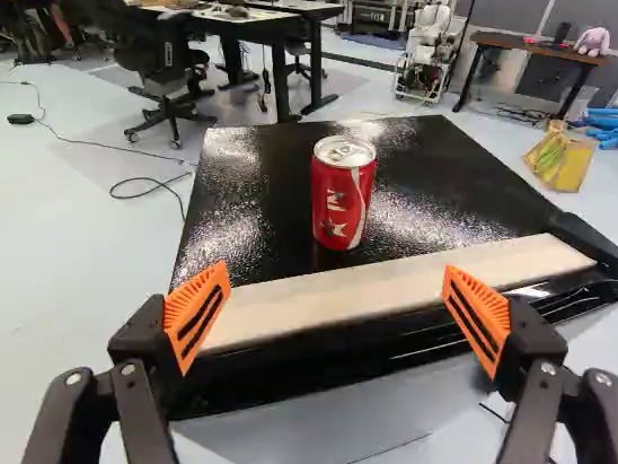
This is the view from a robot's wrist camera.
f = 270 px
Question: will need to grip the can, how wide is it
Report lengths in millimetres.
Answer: 57

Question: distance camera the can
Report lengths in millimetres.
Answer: 241

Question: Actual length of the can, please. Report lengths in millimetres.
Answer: 115

